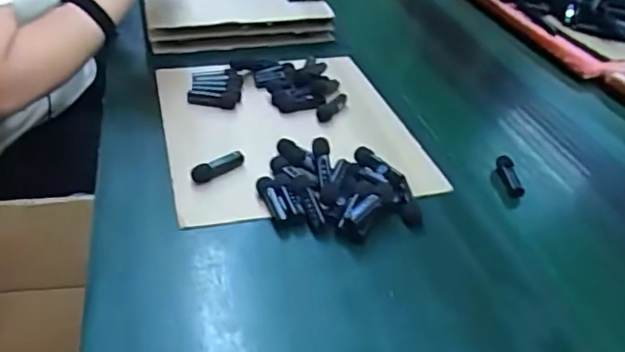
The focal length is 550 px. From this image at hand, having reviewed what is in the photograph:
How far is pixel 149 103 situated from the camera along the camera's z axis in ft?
2.509

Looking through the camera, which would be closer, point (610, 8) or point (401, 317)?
point (401, 317)

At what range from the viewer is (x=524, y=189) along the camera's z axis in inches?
25.02

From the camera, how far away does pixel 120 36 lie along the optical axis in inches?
32.19

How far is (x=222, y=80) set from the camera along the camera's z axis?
75.4 cm

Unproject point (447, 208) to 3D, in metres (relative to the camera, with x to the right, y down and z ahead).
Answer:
(0.143, 0.034, 0.587)

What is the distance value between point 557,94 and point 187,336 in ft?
2.564

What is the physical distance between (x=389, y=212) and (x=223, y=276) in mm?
177

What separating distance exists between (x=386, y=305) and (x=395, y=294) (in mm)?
16

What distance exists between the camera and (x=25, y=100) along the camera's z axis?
70.2 centimetres

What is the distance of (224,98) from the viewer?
0.729 metres

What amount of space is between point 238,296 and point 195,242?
0.268 ft

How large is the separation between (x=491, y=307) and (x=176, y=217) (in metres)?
0.306

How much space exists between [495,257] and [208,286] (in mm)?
273

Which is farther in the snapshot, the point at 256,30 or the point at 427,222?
the point at 256,30

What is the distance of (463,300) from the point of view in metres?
0.485

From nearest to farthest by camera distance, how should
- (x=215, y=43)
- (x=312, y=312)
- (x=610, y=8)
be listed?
1. (x=312, y=312)
2. (x=215, y=43)
3. (x=610, y=8)

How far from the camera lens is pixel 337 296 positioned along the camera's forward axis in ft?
1.582

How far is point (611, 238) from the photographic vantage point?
1.999 ft

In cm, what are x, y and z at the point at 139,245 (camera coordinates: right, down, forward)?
(-16.9, 6.8, 53.8)

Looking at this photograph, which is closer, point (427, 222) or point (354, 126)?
point (427, 222)

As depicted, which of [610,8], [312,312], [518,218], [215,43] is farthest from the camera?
[610,8]

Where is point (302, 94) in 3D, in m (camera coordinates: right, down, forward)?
(-0.013, -0.109, 0.745)
